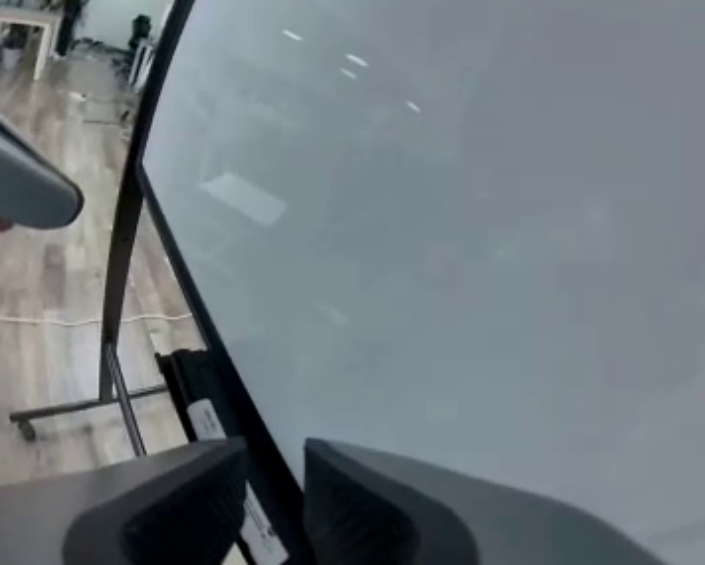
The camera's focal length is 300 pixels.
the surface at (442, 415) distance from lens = 11.0 cm
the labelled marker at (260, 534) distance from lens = 13.6 cm
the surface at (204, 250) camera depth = 21.3 cm
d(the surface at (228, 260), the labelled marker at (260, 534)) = 17.6 cm
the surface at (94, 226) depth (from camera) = 118.4 cm
